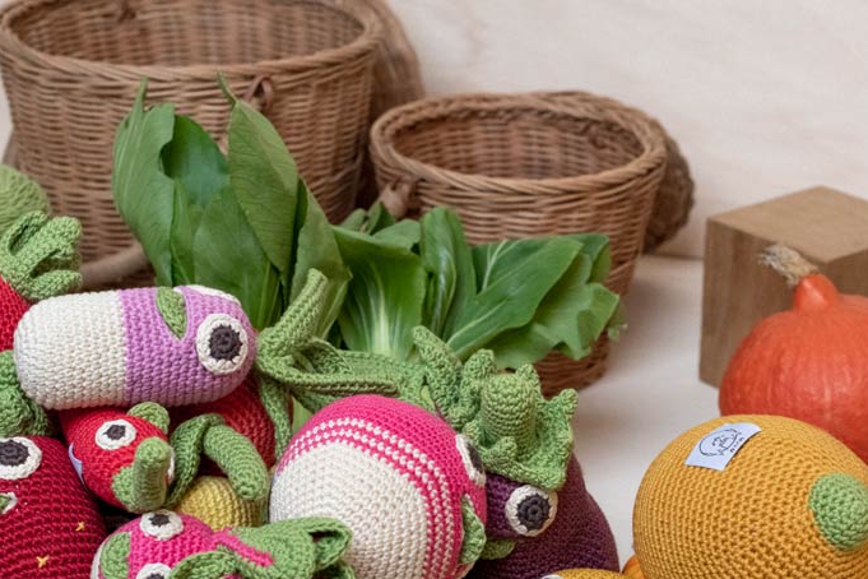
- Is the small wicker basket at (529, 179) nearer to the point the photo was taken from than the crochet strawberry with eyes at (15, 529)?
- Nope
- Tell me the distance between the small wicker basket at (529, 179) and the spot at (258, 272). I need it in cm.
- 38.8 cm
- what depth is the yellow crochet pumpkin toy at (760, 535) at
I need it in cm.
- 116.0 cm
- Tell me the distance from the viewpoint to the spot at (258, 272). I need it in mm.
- 1321 mm
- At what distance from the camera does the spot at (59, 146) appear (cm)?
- 156.9 cm
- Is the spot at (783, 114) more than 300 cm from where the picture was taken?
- Nope
